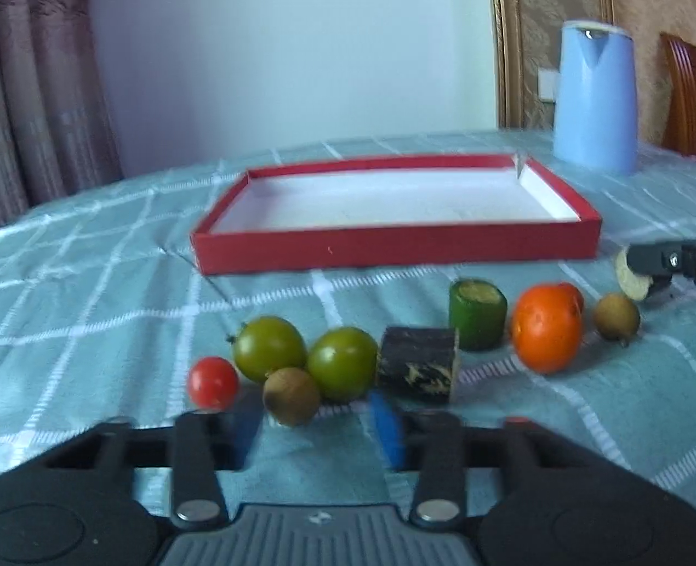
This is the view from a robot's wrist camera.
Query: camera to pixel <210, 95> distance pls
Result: 1119 millimeters
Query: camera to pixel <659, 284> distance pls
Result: 196 millimeters
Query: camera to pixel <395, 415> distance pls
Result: 107 millimeters
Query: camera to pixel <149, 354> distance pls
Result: 220 millimeters
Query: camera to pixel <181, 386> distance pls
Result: 197 millimeters
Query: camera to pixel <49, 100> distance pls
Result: 880 millimeters
